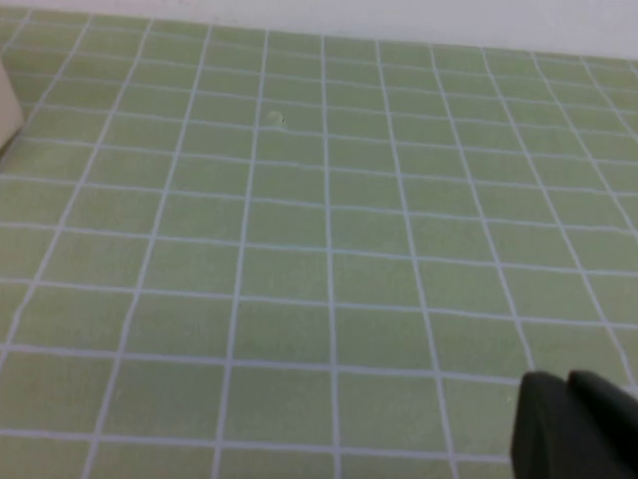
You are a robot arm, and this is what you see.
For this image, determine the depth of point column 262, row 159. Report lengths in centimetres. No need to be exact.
Point column 262, row 159 sits about 25cm away.
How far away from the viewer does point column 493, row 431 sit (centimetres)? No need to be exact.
About 18cm.
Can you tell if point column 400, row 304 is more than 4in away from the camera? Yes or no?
yes
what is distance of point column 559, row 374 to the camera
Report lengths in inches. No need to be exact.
That's 8in.
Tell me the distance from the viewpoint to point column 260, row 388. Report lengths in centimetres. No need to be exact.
Point column 260, row 388 sits about 17cm away.
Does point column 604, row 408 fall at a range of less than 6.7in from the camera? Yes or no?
yes
